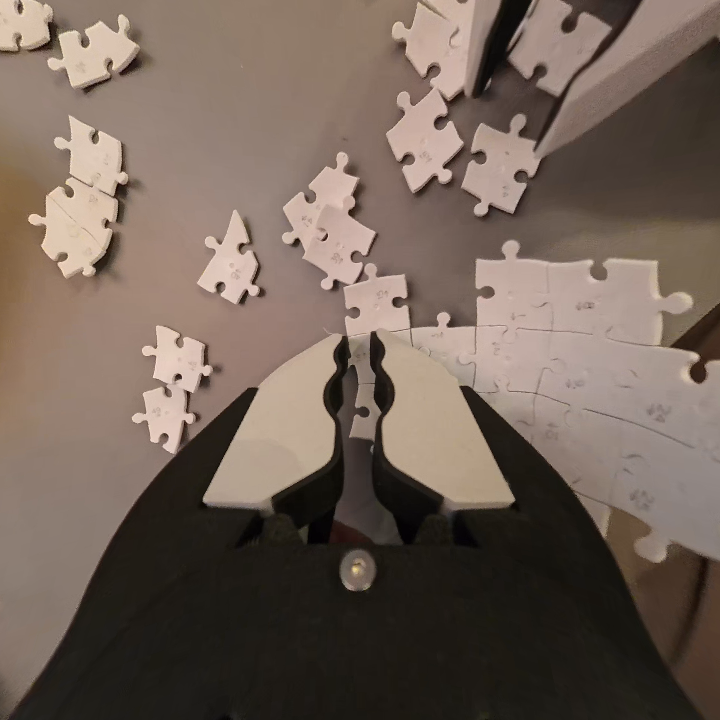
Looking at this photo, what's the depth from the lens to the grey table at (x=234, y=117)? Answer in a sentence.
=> It's about 14.2 cm away.
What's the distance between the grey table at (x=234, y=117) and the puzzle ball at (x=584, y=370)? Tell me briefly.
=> About 18.2 cm, straight-line.
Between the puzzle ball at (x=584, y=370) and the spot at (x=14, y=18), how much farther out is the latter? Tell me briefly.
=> Close to 4.6 cm.
